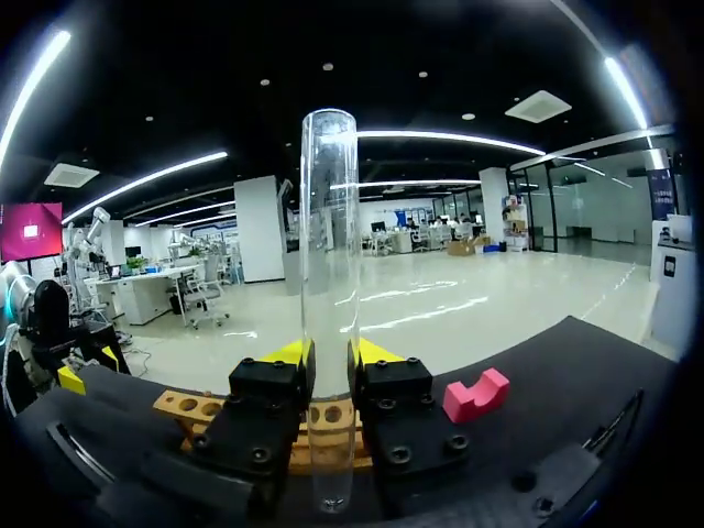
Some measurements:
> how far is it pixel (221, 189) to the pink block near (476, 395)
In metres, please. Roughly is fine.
5.7 metres
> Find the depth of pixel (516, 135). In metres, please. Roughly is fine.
3.1 metres
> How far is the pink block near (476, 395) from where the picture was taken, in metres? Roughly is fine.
0.2 metres
